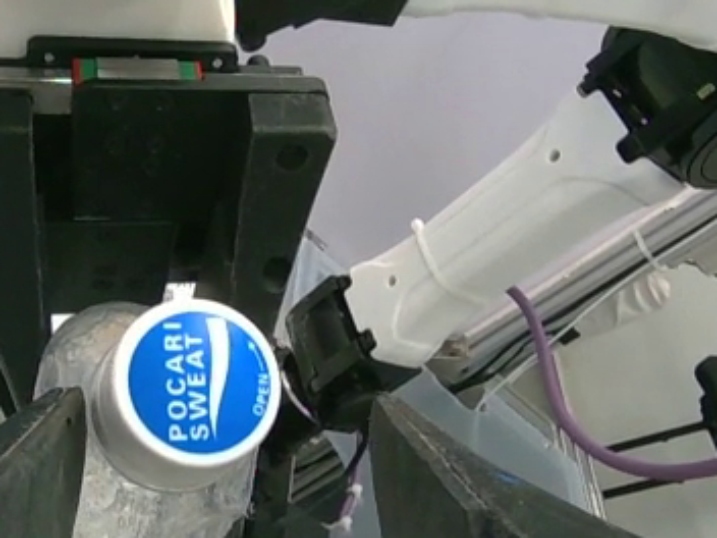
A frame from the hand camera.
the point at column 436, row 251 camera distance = 493 mm
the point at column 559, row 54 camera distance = 737 mm
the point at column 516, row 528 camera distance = 86 mm
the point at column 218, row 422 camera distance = 128 mm
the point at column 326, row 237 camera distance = 865 mm
